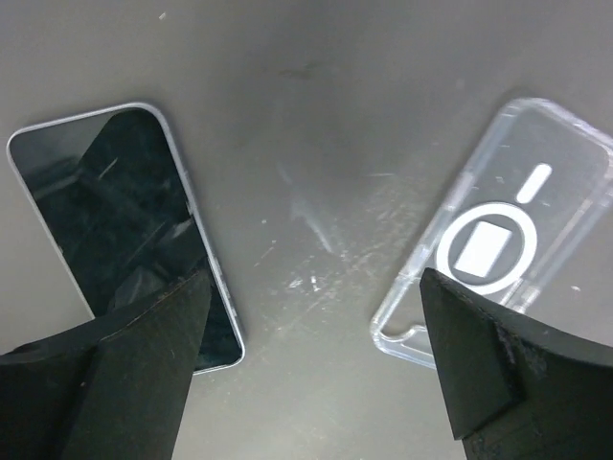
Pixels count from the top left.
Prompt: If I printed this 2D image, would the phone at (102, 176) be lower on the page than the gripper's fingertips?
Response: no

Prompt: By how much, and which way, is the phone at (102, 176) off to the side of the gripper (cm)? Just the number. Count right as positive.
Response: -10

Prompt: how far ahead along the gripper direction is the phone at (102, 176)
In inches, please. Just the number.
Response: 2

